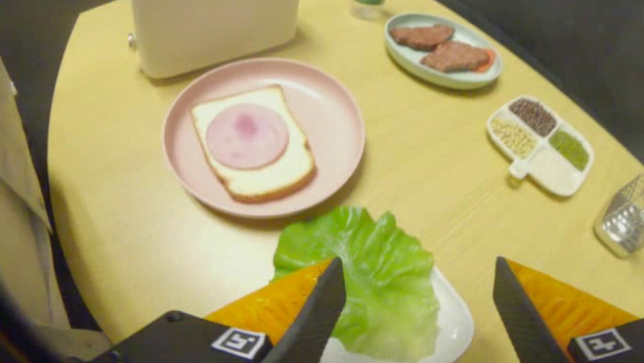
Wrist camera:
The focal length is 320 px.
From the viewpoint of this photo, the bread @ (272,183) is 28.6 centimetres away.
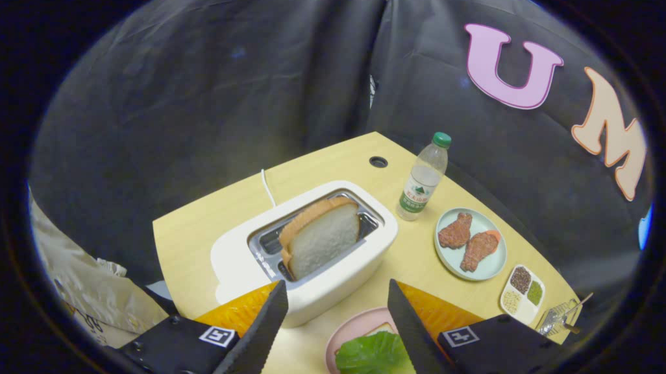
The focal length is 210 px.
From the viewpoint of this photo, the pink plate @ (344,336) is 24.2 centimetres away.
